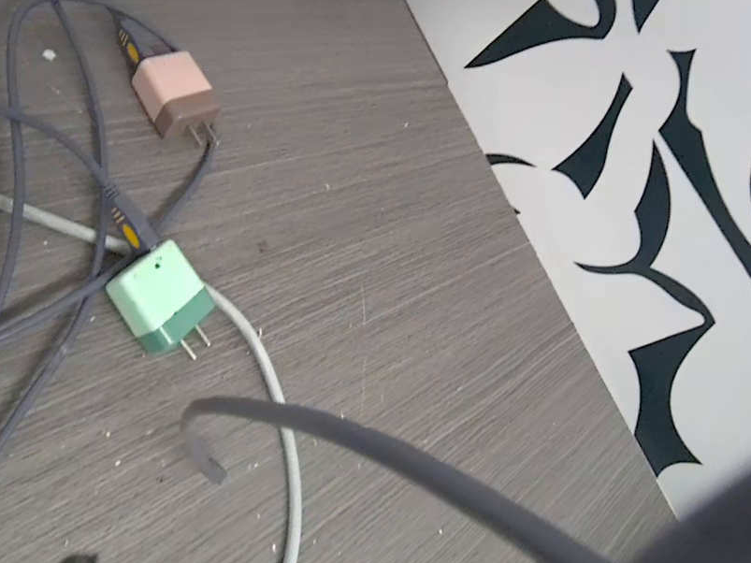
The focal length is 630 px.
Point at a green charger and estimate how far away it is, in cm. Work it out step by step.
Pixel: (163, 300)
Edges: (135, 260), (187, 336)
Span in the image = √((187 - 135)² + (336 - 260)²) = 92 px
Physical span ≈ 4.7 cm
Distance from the camera = focal length × physical span / span in the image = 630 × 4.7 / 92 = 32.2 cm
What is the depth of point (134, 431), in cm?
32.7
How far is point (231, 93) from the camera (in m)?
0.470
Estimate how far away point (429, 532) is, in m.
0.406
